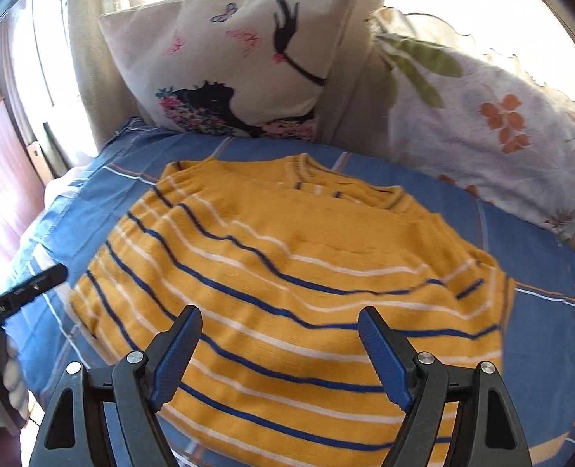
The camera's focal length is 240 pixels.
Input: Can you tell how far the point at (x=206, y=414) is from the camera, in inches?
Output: I'd say 4.6 inches.
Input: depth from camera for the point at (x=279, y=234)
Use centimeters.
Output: Around 20.3 centimeters.
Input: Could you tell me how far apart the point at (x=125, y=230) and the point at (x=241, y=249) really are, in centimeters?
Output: approx 14.0 centimeters
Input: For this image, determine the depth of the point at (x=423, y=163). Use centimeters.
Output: The point at (x=423, y=163) sits about 30.6 centimeters away.
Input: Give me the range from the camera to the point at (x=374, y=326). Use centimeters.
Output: I'd estimate 9.2 centimeters.
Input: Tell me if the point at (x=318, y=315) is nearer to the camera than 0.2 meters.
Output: yes
